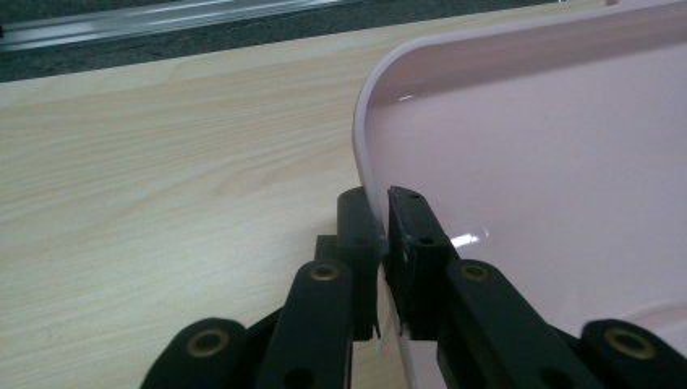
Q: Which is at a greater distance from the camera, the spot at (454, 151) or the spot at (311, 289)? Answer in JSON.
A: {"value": "spot at (454, 151)"}
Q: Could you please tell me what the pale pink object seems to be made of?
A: Smooth, glossy plastic
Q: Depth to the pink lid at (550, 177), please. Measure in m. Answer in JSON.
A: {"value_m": 0.172}
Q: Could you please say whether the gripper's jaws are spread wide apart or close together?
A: The jaws are close together, on either side of the pink object's edge.
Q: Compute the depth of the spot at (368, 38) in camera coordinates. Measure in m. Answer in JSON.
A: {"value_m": 0.294}
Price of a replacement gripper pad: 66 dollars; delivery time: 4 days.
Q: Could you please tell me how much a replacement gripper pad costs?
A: 66 dollars
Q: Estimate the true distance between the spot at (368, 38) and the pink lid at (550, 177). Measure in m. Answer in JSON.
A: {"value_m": 0.191}
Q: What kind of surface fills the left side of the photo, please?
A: It is a light surface with a wood grain pattern.
